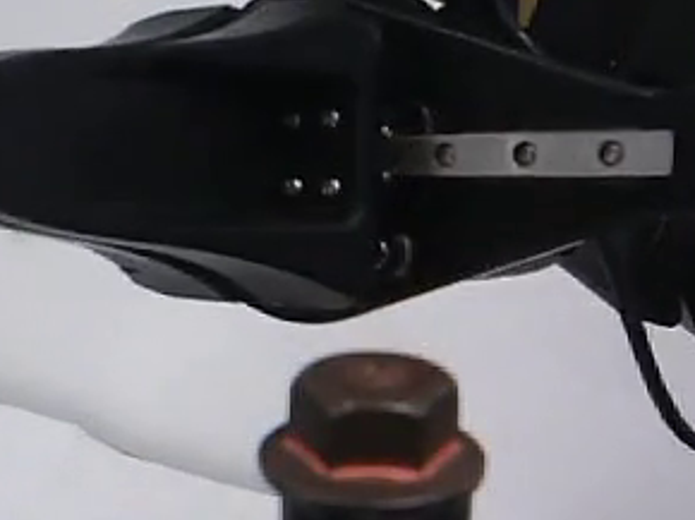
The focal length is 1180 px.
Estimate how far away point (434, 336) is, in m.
0.704
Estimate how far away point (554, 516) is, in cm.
72.6
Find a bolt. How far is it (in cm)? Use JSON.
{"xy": [360, 408], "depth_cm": 9.9}
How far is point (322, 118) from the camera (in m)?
0.190
